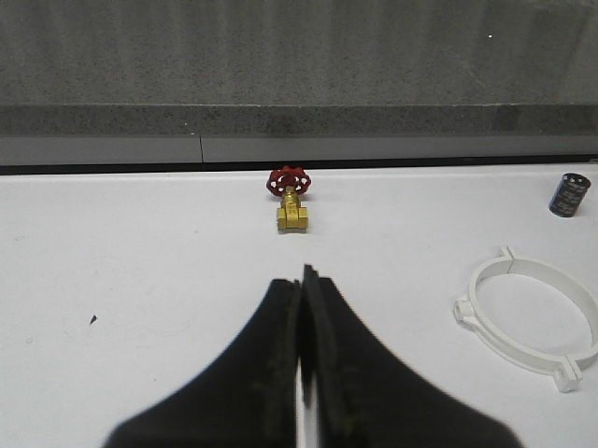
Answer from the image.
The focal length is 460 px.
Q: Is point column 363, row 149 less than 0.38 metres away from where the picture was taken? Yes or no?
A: no
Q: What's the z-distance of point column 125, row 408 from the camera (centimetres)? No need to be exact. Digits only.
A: 35
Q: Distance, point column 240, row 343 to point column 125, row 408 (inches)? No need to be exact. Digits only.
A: 13
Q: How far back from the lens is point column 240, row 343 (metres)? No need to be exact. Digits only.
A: 0.09
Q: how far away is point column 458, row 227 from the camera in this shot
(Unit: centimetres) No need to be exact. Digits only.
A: 53
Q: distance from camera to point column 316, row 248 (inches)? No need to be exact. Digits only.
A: 19
